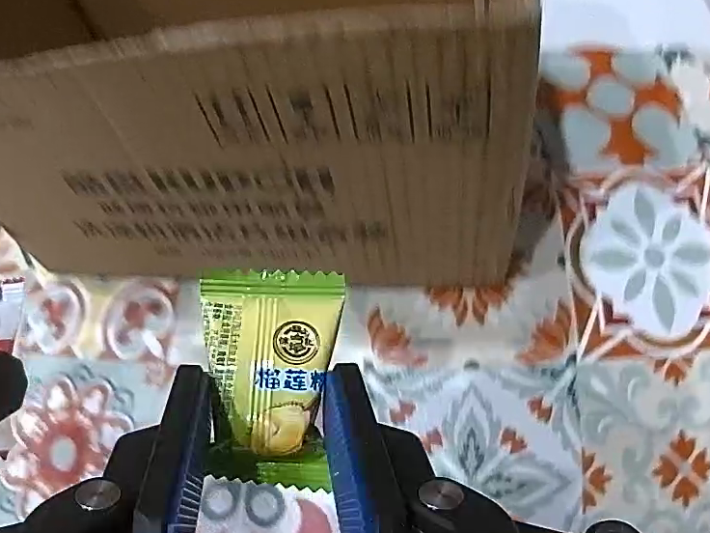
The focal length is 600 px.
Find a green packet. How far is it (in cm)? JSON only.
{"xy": [270, 325], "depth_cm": 11.9}
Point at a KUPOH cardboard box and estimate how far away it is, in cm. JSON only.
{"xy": [270, 46], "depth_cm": 14.2}
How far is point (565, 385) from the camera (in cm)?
21.4
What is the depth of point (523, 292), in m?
0.241
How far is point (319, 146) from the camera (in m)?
0.174
